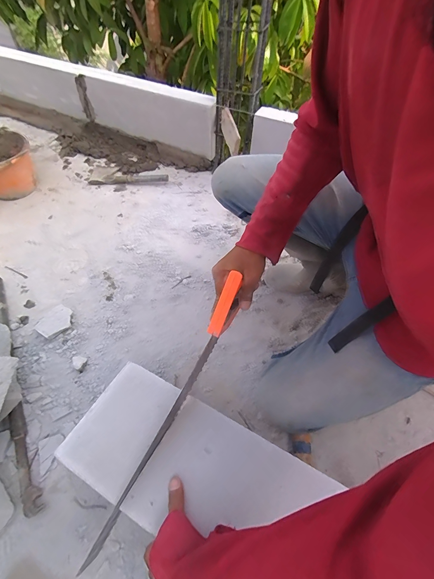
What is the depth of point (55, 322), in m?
0.740
